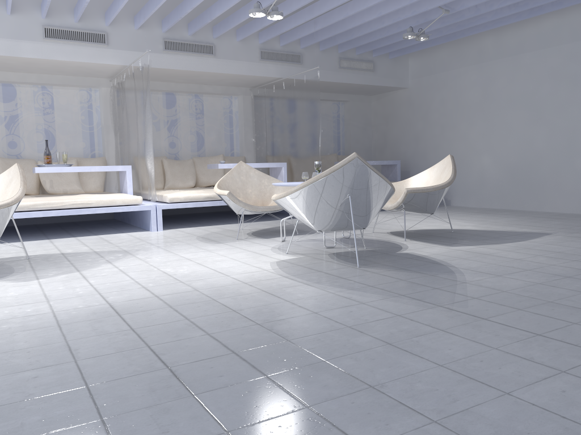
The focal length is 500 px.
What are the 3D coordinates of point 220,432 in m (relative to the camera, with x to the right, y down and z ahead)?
(-0.18, 0.55, 1.28)

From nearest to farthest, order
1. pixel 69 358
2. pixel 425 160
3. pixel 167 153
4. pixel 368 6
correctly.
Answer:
1. pixel 69 358
2. pixel 368 6
3. pixel 167 153
4. pixel 425 160

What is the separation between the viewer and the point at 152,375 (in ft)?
5.39

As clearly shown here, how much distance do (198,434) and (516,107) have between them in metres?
6.94

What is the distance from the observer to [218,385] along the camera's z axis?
61.3 inches

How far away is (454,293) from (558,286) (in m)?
0.58

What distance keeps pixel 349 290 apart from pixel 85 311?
133 centimetres

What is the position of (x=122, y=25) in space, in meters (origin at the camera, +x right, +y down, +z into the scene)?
(-2.08, -2.39, 6.24)

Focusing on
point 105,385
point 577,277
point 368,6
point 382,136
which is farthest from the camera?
point 382,136

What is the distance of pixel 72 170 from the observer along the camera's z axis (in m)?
5.86

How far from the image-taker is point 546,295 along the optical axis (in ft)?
8.23

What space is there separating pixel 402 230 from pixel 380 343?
3.36 metres

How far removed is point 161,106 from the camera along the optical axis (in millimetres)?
7749

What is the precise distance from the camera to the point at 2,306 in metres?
2.57

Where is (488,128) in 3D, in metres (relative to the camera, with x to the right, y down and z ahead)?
(2.91, -1.30, 7.39)

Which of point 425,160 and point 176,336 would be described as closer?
point 176,336

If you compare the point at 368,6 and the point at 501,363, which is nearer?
the point at 501,363

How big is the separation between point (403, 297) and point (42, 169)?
4725 mm

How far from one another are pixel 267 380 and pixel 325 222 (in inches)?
80.2

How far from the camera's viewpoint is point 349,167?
10.8ft

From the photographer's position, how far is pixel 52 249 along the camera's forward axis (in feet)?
14.7

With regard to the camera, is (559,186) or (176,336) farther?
(559,186)

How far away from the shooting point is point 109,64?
6.24 meters
